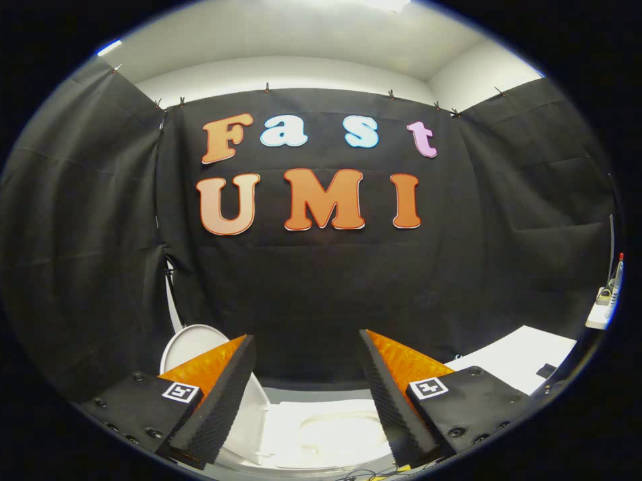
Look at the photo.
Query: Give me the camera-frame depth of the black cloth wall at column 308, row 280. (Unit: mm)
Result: 1101 mm
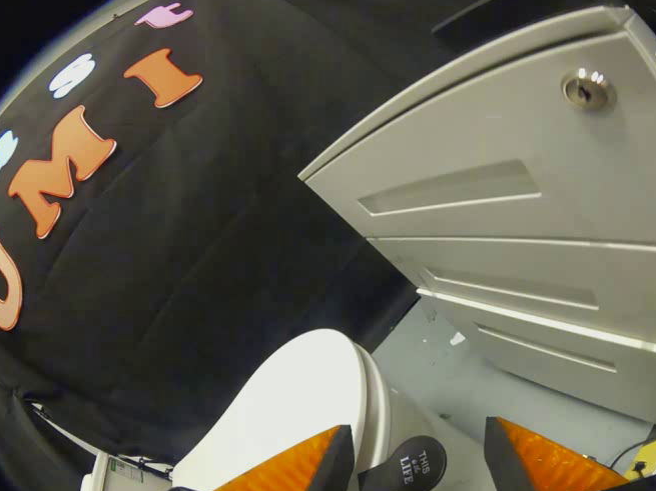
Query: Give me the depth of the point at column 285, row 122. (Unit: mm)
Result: 1038 mm
